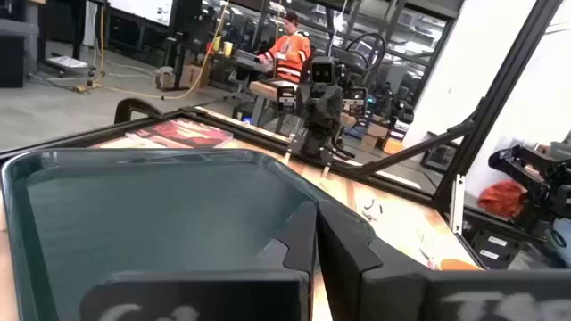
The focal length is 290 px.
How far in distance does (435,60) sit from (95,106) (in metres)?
4.923

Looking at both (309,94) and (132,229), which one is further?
(309,94)

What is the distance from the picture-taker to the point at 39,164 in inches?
14.96

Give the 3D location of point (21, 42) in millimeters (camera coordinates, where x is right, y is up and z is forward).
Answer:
(-2575, 1176, 2770)

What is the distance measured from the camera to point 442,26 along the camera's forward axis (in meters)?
4.629

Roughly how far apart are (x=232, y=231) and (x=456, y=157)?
59.6 centimetres

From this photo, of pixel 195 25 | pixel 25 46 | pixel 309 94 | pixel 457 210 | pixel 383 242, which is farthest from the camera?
pixel 195 25

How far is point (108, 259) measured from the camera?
293 millimetres

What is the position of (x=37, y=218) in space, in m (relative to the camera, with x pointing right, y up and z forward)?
(-0.271, -0.059, 0.309)

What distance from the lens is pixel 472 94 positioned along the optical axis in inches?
175.89

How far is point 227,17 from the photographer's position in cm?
449.0

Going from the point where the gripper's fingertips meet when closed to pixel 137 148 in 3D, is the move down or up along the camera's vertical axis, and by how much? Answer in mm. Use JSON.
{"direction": "up", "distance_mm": 46}

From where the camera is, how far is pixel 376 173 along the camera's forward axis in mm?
788

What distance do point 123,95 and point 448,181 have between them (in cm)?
403.5

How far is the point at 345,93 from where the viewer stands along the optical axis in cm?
57.8

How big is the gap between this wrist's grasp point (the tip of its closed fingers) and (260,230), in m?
0.329

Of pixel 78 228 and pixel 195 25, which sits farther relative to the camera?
pixel 195 25

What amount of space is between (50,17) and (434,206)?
16.479 ft

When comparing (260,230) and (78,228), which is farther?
(260,230)

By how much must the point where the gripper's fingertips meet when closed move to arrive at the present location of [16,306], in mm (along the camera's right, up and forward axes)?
(-224, -93, 116)

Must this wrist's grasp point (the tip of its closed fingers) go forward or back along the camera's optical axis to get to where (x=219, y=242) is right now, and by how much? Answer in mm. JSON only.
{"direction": "forward", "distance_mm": 262}

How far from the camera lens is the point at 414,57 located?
4829mm

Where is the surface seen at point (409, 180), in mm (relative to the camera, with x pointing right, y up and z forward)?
(364, -50, 862)

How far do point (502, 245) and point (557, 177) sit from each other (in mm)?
225

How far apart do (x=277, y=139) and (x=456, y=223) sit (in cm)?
49.8

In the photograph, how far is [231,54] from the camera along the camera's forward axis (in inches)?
177.14

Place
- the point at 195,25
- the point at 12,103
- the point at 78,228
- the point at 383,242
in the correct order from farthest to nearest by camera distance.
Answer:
the point at 195,25 > the point at 12,103 > the point at 78,228 > the point at 383,242
